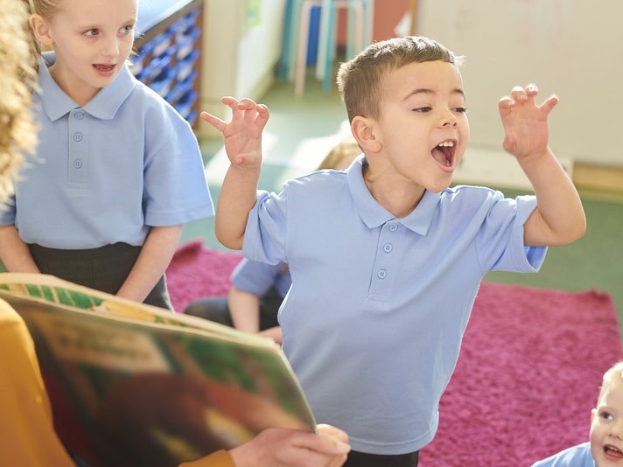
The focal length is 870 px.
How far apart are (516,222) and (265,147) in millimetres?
2567

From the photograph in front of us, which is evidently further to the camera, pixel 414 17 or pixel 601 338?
pixel 414 17

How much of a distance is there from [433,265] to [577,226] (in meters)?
0.20

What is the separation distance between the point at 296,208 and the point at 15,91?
49 cm

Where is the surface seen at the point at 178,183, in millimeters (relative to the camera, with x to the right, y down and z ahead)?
(-232, -88, 1513)

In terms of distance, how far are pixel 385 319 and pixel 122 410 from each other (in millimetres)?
451

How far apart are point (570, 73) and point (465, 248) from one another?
2.37 metres

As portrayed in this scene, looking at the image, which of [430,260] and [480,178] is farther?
[480,178]

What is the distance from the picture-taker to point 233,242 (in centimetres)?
128

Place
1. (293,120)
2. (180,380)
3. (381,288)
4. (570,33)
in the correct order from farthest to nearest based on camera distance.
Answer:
(293,120) > (570,33) > (381,288) > (180,380)

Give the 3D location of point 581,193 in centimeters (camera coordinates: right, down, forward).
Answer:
(108, -16, 350)

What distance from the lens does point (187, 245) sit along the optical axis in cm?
277

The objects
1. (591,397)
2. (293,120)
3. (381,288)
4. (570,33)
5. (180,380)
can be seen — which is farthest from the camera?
(293,120)

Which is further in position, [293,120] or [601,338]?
[293,120]

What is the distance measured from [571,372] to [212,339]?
1686 millimetres

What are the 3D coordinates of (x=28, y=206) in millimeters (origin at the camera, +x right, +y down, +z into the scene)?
(-474, -45, 1455)

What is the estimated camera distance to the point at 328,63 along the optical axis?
182 inches

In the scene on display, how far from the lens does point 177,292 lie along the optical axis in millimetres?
2508

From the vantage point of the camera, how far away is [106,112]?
1433 millimetres

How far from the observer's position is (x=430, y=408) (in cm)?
131

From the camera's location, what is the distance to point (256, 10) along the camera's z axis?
12.6 feet

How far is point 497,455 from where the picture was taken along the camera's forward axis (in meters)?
1.93

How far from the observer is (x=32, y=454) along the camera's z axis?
79cm
